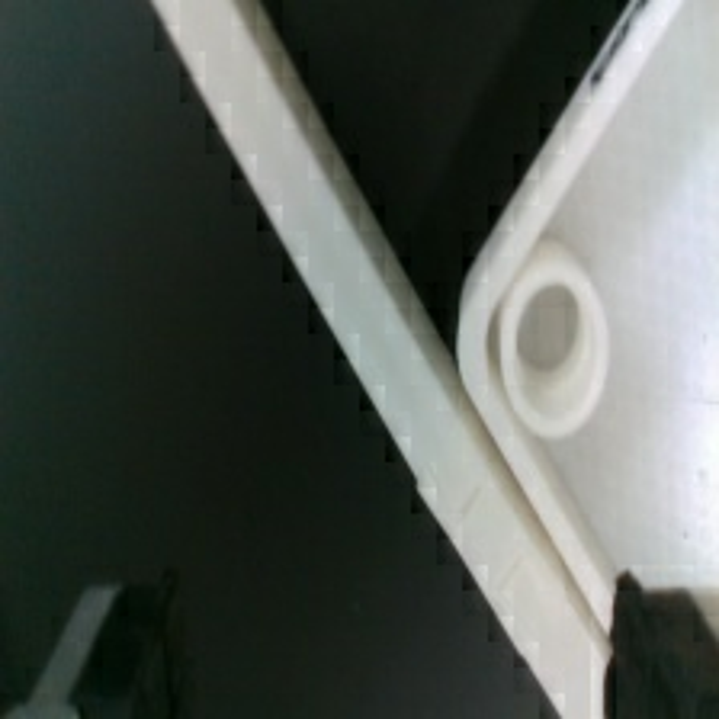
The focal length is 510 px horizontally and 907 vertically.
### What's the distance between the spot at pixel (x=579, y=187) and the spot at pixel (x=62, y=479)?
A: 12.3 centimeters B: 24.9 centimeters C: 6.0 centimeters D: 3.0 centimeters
B

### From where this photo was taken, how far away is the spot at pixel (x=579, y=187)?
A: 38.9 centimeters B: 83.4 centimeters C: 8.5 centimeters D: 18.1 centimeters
D

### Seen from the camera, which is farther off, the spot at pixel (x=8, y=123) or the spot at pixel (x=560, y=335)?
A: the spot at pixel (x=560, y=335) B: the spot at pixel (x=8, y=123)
B

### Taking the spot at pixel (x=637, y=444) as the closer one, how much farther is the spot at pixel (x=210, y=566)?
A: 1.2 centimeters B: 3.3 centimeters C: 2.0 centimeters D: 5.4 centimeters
D

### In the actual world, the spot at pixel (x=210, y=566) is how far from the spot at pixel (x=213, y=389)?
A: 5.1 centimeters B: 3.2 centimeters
A

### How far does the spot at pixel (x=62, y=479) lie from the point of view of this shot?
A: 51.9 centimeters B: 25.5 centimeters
B

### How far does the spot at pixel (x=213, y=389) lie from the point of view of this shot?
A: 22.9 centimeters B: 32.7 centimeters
A

